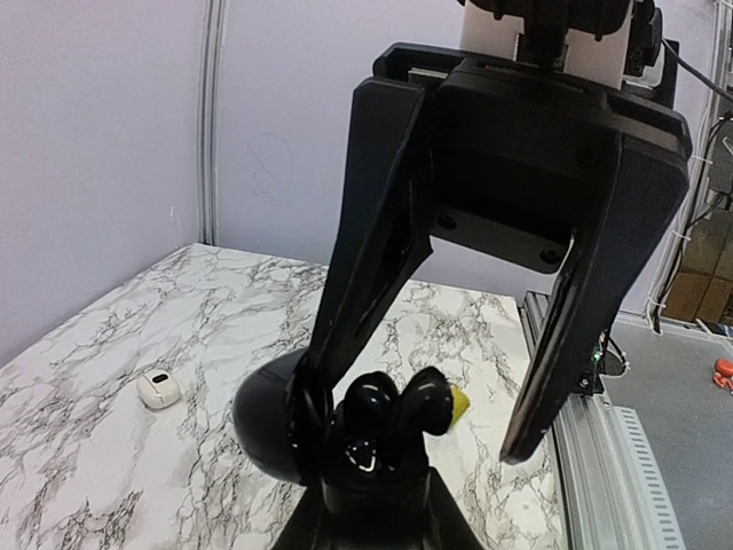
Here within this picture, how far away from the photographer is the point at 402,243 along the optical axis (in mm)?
119

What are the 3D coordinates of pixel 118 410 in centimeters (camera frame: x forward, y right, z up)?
(35.3, -28.6, -14.3)

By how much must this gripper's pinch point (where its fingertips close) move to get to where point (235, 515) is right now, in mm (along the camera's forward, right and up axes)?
(183, -119, -145)

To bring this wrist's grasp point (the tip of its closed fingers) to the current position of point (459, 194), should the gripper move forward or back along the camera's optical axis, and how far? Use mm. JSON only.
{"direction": "forward", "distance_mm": 30}

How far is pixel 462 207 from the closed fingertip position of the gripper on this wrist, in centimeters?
9.0

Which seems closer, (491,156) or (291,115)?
(491,156)

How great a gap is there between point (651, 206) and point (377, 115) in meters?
0.071

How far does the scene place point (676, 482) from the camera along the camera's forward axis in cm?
31.6

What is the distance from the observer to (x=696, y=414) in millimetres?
421

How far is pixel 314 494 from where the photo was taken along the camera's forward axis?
7.5 cm

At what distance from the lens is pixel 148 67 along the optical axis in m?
0.543

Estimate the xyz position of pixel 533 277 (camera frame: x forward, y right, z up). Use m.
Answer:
(0.742, 0.324, 0.010)

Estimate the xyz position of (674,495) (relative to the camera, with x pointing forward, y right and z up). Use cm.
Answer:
(30.1, 34.2, -24.2)

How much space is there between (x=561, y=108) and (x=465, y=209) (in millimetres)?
51

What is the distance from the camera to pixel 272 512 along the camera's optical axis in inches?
11.25

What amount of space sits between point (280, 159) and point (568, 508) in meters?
0.765

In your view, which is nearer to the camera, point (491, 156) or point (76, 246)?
point (491, 156)

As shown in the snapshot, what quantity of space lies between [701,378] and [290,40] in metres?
1.004

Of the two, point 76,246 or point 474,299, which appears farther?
point 474,299

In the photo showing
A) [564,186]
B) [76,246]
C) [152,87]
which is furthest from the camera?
[152,87]

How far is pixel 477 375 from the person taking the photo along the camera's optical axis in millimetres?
490

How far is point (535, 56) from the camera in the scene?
9.7 cm

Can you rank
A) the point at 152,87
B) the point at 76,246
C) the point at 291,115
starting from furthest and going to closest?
the point at 291,115
the point at 152,87
the point at 76,246

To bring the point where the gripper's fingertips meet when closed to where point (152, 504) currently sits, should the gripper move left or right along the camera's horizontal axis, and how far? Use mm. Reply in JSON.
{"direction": "left", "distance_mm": 196}

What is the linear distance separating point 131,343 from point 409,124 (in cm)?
52.4

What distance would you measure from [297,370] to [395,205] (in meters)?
0.048

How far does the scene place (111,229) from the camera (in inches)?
22.36
